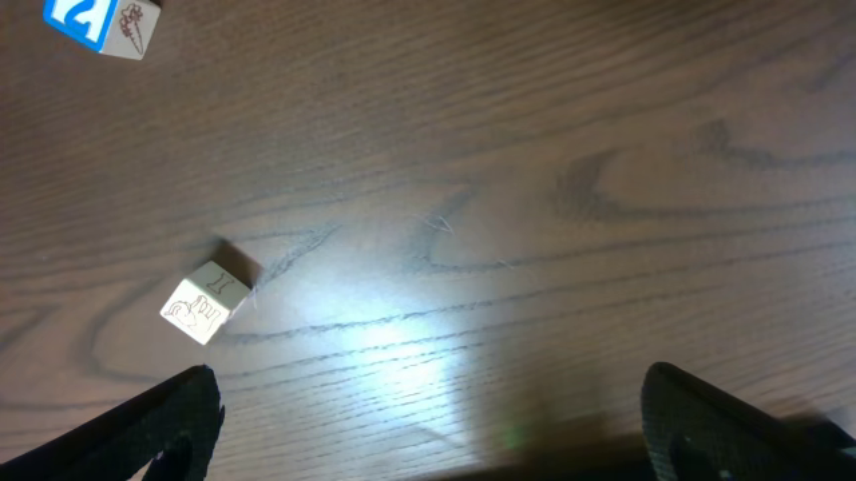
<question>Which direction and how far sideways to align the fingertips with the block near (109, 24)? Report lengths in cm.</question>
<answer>left by 14.6</answer>
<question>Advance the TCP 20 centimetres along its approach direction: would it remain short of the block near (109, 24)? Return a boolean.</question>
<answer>false</answer>
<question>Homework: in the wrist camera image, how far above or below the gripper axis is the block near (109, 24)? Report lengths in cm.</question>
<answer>up by 7.9</answer>
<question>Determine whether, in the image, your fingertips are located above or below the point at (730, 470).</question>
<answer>above</answer>
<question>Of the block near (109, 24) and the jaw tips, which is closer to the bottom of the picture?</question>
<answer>the jaw tips</answer>
